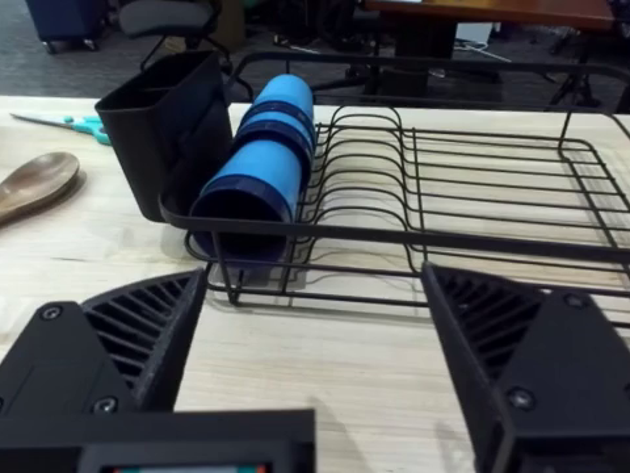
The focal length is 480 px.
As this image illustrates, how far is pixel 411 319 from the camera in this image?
0.365 metres

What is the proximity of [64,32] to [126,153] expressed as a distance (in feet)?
11.605

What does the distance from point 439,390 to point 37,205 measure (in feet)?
1.321

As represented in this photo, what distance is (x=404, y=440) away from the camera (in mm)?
294

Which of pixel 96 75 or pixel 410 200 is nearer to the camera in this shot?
pixel 410 200

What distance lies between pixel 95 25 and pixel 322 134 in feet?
11.592

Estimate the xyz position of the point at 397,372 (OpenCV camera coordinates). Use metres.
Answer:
(0.056, 0.093, 0.330)

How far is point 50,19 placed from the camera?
316.6 cm

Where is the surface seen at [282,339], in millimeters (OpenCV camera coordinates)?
(-23, 75, 350)

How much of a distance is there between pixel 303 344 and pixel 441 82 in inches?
117.05

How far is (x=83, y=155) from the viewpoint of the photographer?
1.785 ft

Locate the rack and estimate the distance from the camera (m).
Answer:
[512, 197], 0.484 m

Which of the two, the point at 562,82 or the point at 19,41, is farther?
the point at 19,41

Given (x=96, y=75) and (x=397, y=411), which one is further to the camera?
(x=96, y=75)

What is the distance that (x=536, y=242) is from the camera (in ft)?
0.949

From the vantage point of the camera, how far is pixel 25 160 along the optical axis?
0.537 meters

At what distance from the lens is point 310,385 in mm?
322

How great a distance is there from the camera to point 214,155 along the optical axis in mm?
435
